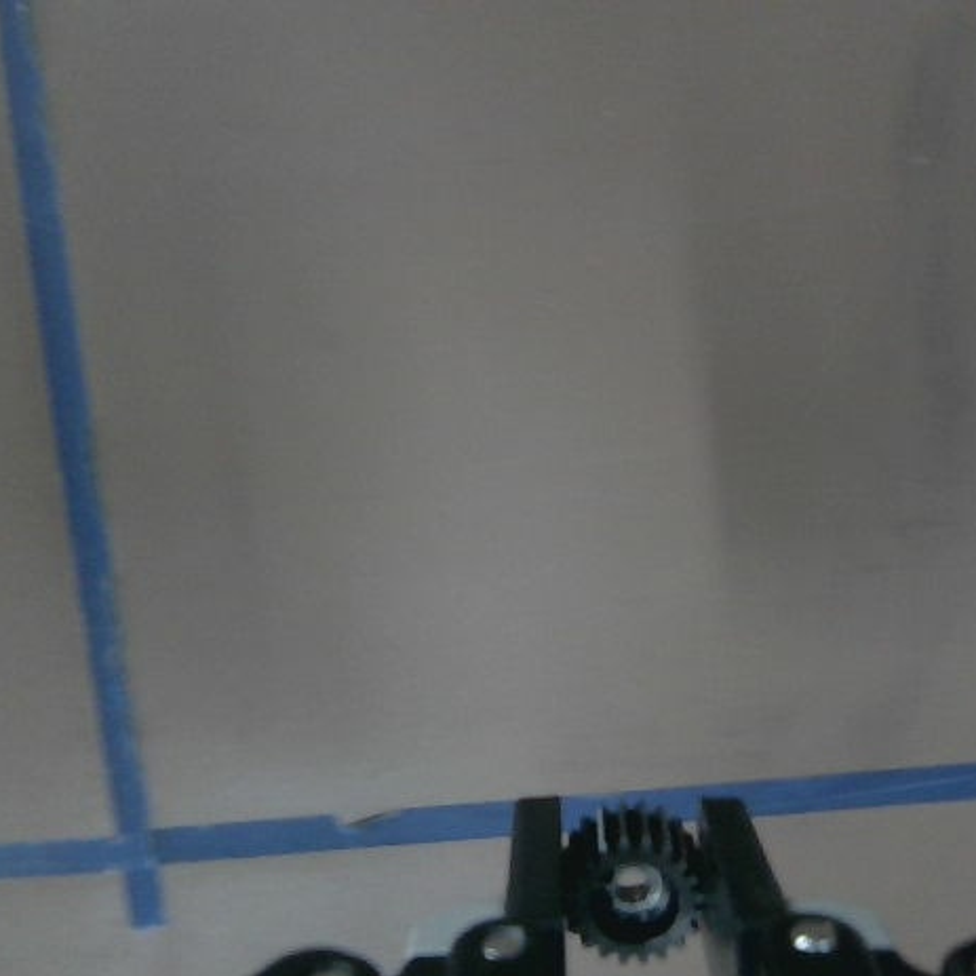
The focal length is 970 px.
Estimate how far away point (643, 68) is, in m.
0.242
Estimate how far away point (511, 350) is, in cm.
25.0
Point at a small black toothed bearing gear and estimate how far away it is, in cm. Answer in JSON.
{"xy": [633, 863], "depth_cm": 14.1}
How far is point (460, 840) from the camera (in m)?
0.265
